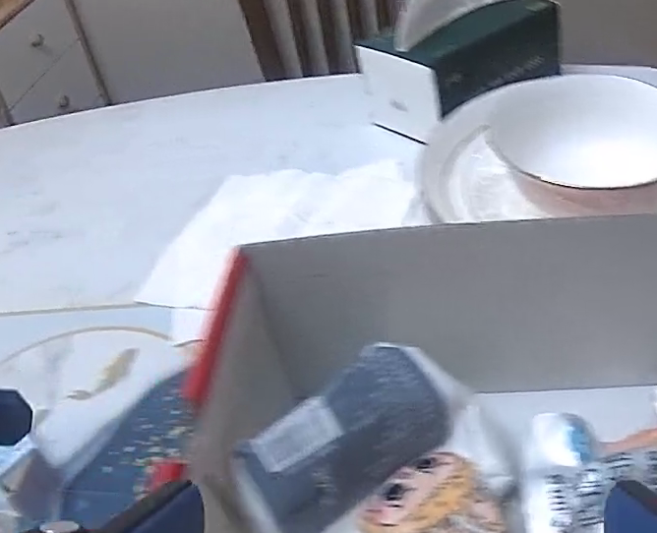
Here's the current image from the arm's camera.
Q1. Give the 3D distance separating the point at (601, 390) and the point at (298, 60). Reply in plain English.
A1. Approximately 111.5 cm.

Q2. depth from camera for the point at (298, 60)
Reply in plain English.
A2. The camera is 134.7 cm from the point at (298, 60).

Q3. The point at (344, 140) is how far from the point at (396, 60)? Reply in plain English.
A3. Just about 9.1 cm.

